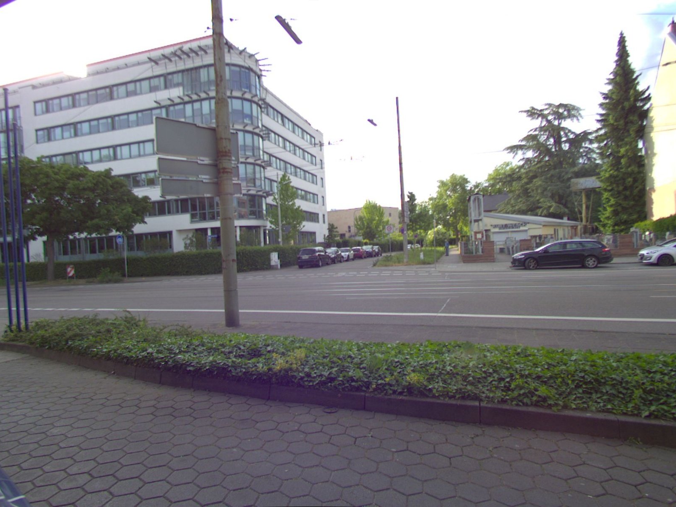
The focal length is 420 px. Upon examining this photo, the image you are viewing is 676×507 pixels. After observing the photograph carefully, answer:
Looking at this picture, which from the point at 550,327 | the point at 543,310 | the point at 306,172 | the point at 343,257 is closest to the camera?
the point at 550,327

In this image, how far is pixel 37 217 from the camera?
2892cm

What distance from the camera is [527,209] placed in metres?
75.5

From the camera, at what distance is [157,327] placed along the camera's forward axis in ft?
32.7

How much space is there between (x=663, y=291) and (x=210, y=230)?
36.4m

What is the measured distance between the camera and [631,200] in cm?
4020

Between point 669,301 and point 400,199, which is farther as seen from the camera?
point 400,199

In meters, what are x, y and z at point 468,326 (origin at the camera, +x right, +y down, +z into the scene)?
(2.71, 1.48, 8.97)

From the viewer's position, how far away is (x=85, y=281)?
34.5 m

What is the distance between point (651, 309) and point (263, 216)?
36.8 metres

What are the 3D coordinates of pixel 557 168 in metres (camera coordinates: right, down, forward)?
(37.85, -14.39, 75.25)

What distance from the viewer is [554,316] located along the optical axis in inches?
371

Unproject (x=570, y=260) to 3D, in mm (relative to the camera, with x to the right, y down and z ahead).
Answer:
(12343, 367, 23151)

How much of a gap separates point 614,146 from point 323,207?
142ft

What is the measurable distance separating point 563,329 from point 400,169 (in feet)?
79.3

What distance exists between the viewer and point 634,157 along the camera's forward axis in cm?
3929

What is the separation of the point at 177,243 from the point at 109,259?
6734 mm

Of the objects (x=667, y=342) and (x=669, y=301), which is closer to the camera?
(x=667, y=342)

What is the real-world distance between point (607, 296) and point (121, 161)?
147 ft

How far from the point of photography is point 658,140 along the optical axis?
117ft

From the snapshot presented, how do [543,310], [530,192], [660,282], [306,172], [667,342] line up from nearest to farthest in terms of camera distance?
1. [667,342]
2. [543,310]
3. [660,282]
4. [306,172]
5. [530,192]

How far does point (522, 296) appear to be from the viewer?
12378 millimetres

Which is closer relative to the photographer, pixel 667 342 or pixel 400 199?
pixel 667 342
